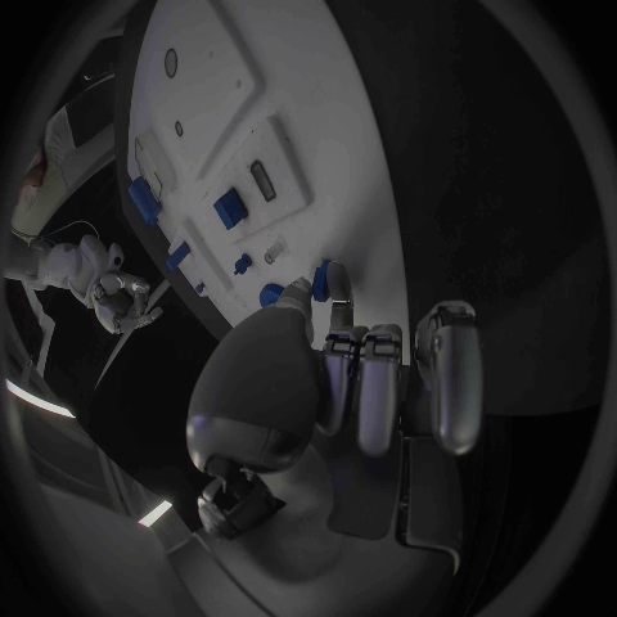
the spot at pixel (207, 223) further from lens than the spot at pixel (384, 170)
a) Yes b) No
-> a
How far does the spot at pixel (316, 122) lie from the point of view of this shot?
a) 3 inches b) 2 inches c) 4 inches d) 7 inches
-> a
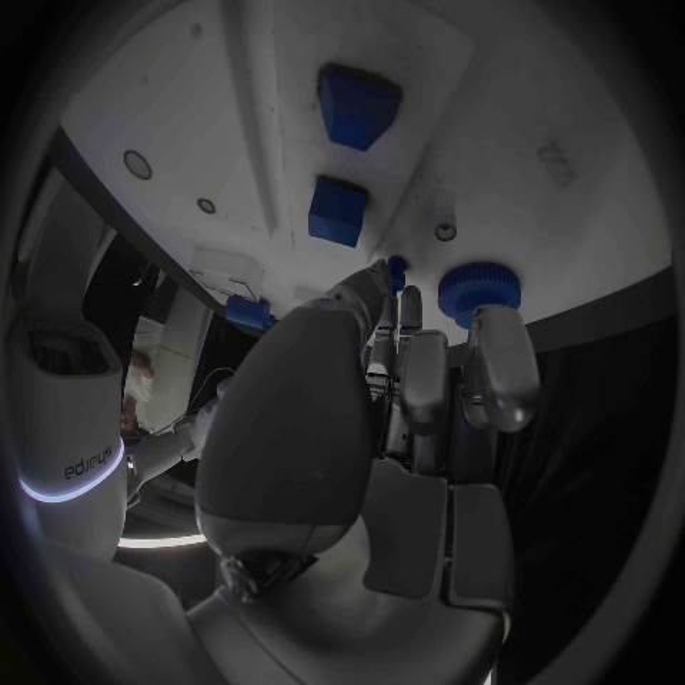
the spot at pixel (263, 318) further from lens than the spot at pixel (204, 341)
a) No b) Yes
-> a
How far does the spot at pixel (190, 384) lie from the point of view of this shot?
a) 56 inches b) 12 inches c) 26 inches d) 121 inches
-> a
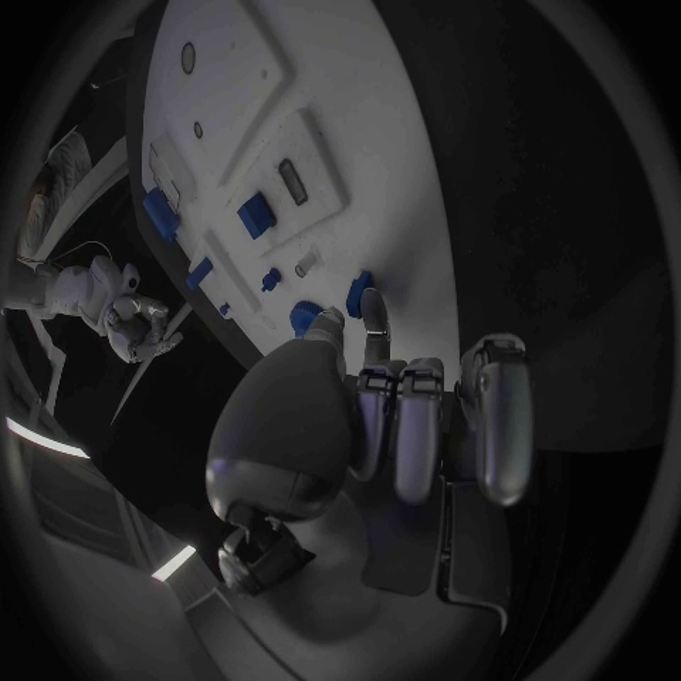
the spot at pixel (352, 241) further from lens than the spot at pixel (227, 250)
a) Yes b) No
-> b
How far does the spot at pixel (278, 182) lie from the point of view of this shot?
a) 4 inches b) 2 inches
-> a
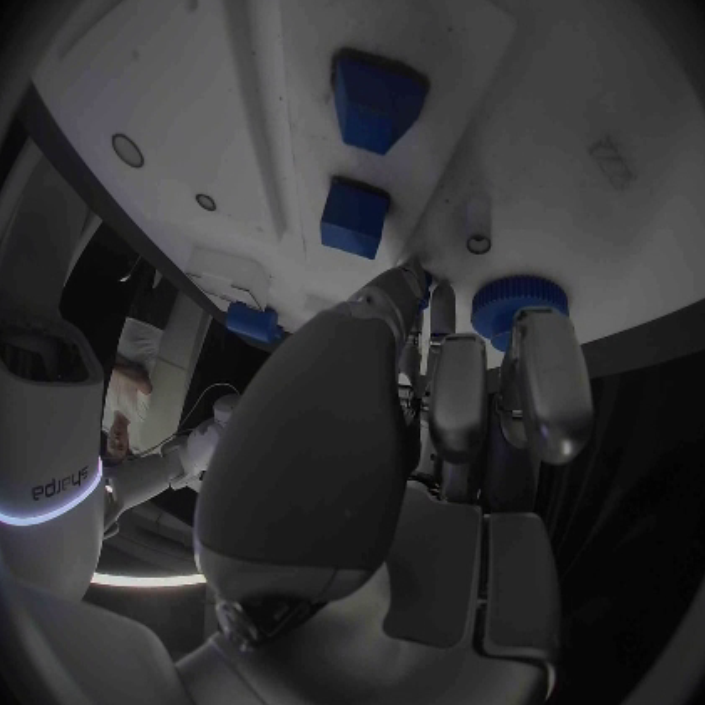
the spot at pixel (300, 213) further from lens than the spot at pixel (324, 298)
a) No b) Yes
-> a
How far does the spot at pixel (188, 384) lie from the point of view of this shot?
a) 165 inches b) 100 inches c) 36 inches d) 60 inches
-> d
